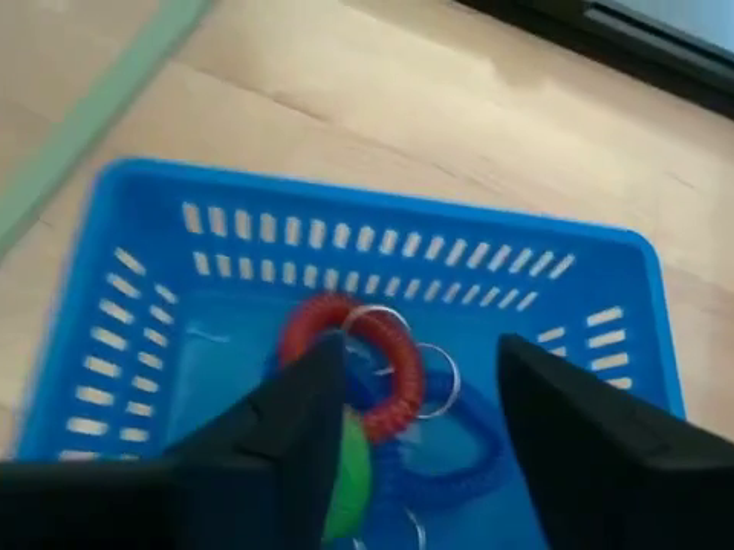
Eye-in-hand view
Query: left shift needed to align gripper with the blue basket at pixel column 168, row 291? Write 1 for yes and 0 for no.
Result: 1
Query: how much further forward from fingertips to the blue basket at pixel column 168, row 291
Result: 1.8 in
